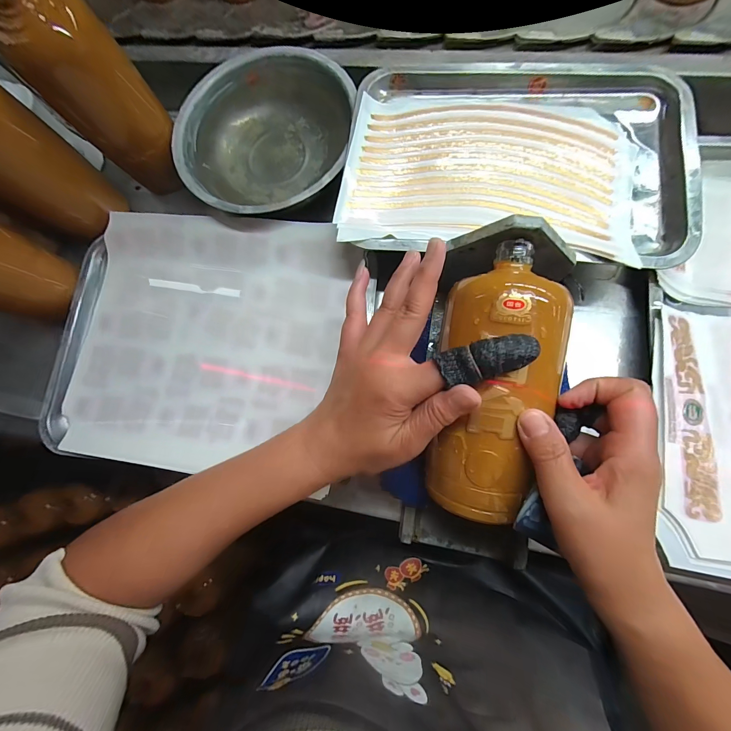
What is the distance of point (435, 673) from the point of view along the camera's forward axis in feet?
0.654

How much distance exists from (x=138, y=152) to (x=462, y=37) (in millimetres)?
388

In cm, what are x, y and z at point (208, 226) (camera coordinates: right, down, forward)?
(-17.4, -15.4, 36.3)

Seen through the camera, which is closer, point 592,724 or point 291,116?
point 592,724

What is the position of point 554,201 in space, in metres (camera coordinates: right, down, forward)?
(0.172, -0.150, 0.298)

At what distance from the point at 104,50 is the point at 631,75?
0.484 m

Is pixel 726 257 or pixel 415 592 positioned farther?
pixel 726 257

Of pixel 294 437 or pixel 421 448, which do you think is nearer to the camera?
pixel 421 448

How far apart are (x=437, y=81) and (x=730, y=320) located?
1.205 feet

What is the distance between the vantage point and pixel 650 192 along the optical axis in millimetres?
293

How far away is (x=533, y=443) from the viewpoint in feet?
0.641

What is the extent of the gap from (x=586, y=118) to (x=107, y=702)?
1.905ft

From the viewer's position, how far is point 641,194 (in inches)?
11.57

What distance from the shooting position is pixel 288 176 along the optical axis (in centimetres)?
37.8

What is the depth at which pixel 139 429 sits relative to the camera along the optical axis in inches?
13.66

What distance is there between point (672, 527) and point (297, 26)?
644 mm

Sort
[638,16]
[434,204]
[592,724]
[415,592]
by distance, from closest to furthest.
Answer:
[592,724], [415,592], [434,204], [638,16]

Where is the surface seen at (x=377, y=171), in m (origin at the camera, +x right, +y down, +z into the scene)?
(0.011, -0.188, 0.316)

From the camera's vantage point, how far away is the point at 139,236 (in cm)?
37.0

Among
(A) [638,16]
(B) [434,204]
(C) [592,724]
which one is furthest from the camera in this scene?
(A) [638,16]

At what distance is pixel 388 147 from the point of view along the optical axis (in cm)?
32.3

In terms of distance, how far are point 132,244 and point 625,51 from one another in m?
0.579

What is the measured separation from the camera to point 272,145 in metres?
0.388
